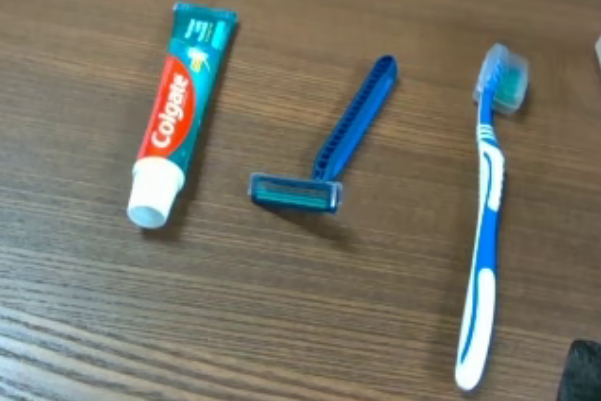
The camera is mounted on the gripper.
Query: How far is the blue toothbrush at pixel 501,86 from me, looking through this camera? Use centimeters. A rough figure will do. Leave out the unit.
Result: 31
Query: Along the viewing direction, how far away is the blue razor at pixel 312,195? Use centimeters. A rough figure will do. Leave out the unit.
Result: 26
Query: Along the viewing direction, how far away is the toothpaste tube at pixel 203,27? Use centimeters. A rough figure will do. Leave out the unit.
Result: 32
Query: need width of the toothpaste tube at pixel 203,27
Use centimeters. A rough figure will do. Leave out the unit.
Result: 2
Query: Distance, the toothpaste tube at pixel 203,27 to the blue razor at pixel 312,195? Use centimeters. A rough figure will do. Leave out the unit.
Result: 12
